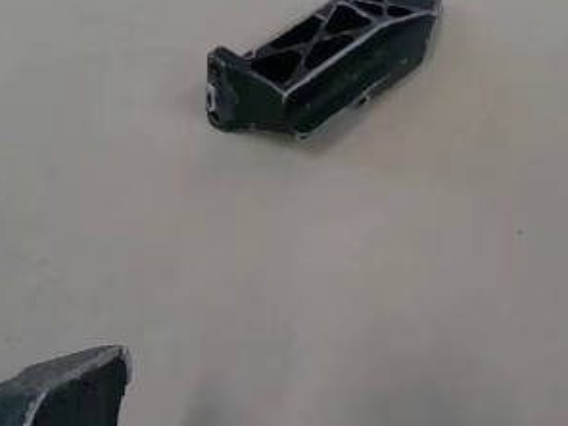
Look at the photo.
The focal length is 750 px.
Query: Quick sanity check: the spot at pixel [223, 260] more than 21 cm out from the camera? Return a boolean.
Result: false
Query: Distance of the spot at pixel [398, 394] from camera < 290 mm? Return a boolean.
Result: true
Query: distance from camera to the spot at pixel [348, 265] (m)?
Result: 0.143 m
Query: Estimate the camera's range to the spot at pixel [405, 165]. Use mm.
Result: 162 mm
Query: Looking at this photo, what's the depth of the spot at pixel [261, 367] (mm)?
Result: 128 mm
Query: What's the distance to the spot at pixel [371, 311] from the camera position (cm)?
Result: 13.6 cm
